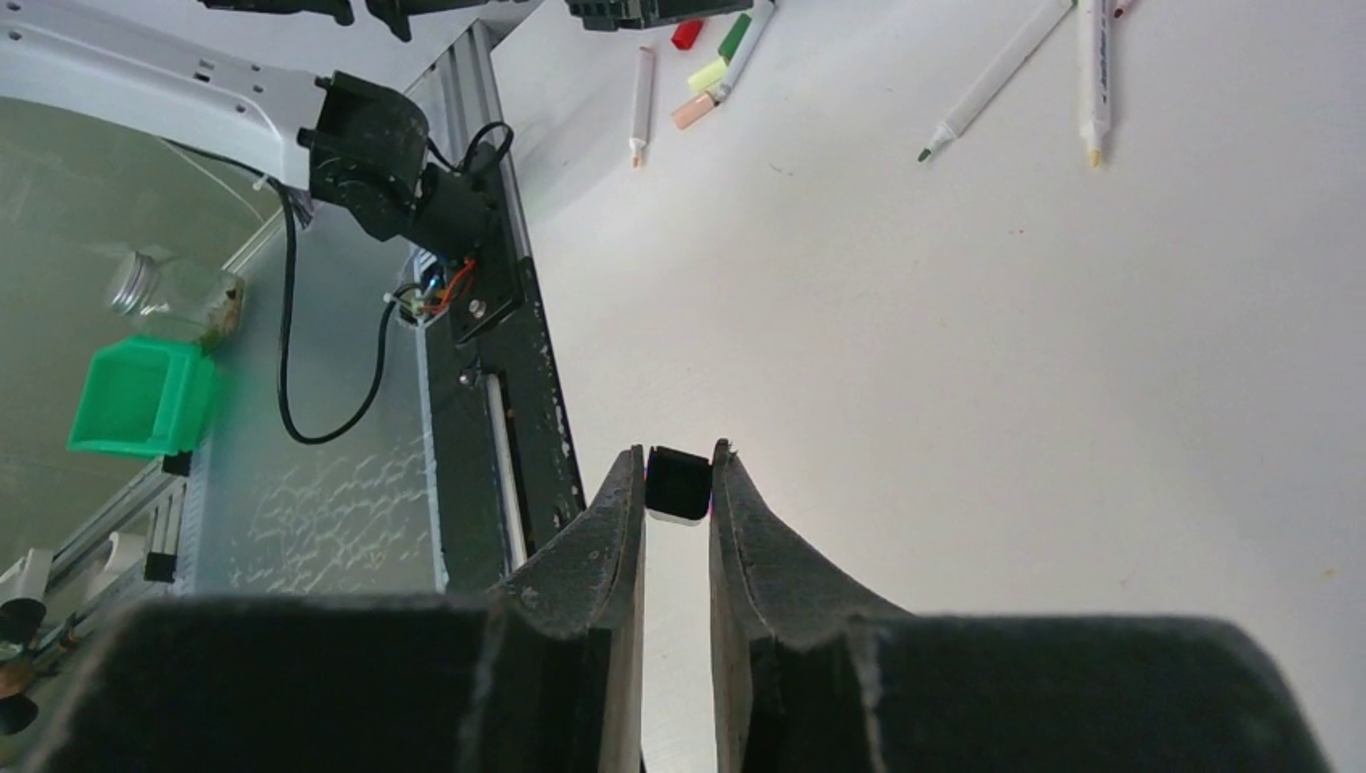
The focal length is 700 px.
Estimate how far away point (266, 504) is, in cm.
62.7
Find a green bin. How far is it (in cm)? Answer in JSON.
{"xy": [142, 398], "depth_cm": 81.0}
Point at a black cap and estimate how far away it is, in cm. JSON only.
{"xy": [677, 485], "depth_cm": 14.1}
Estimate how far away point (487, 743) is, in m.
0.035
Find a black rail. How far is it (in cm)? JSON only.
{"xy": [485, 322], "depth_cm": 52.7}
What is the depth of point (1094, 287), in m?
0.298
